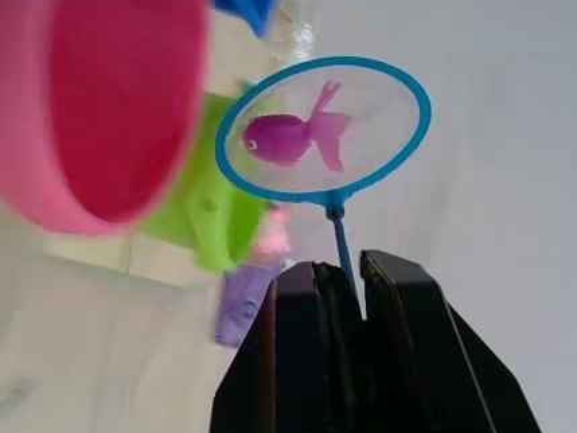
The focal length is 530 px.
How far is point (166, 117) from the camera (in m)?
0.21
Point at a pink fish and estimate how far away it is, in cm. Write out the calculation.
Pixel: (279, 140)
Edge pixels: (257, 118), (346, 127)
Size in pixels = √((346 - 257)² + (127 - 118)²) = 89 px
Physical size ≈ 3.4 cm
Depth = focal length × physical size / size in pixels = 530 × 3.4 / 89 = 20.2 cm
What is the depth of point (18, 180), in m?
0.14
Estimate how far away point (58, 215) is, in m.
0.16
